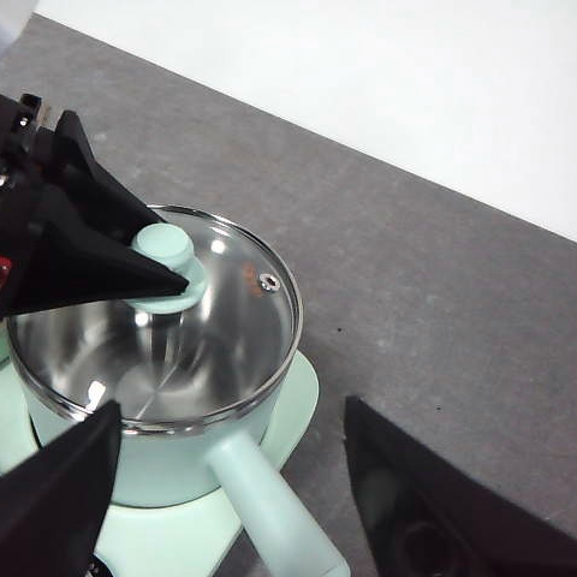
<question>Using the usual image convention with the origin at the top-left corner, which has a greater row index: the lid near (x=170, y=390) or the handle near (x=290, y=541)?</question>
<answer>the handle</answer>
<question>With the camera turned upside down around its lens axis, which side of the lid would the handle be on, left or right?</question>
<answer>left</answer>
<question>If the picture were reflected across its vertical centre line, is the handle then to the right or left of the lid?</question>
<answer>left</answer>
